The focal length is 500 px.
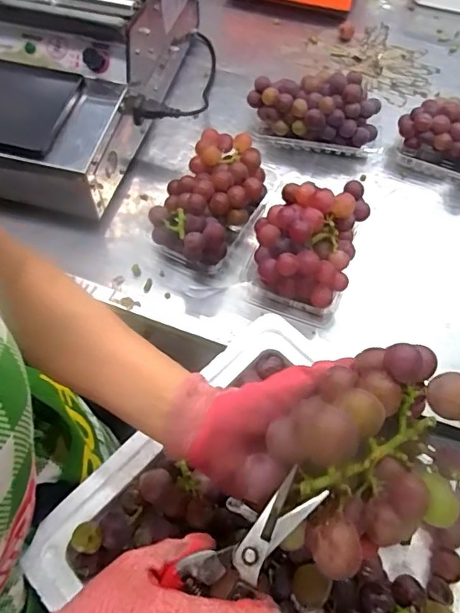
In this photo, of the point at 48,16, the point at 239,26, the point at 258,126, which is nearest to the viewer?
the point at 48,16

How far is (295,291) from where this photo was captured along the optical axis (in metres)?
0.57

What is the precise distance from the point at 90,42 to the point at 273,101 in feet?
0.83

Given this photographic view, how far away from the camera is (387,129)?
74.8 centimetres

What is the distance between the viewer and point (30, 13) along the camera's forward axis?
62.5 cm

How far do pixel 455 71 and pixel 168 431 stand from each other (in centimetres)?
79.2

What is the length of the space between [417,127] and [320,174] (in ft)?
0.48

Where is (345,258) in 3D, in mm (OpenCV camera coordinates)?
(131, -55, 566)

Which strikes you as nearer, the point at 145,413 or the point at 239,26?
the point at 145,413

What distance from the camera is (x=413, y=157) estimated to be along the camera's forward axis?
2.272ft

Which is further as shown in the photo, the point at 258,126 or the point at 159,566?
the point at 258,126

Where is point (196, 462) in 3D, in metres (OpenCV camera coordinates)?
(-0.022, 0.103, 0.346)

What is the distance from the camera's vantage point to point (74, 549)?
40.2 cm

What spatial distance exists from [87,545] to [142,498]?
53mm

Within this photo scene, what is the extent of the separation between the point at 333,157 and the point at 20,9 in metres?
0.46

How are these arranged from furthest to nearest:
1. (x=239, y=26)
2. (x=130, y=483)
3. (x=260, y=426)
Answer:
(x=239, y=26), (x=130, y=483), (x=260, y=426)

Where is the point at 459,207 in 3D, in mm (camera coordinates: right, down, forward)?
(312, -136, 675)

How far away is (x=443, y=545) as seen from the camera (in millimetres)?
435

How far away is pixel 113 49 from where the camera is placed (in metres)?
0.62

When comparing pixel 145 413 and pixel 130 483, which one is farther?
pixel 130 483

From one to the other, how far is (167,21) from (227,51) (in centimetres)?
16.0

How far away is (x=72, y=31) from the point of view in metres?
0.62

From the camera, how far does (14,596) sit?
1.254 ft
